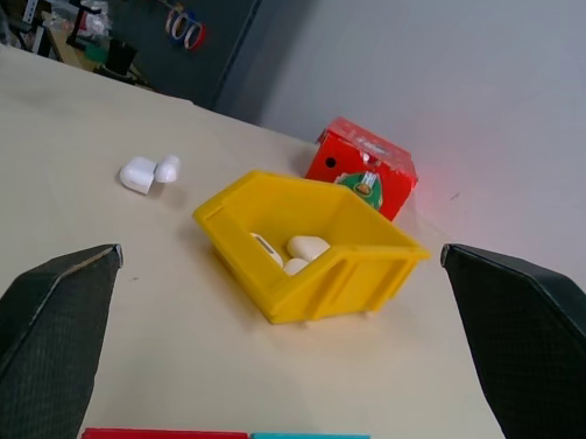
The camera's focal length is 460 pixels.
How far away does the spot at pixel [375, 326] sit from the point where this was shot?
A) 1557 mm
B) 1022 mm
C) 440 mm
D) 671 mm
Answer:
C
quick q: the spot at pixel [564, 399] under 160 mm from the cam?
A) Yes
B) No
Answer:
A
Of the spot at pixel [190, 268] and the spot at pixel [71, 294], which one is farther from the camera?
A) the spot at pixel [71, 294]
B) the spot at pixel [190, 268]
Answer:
B
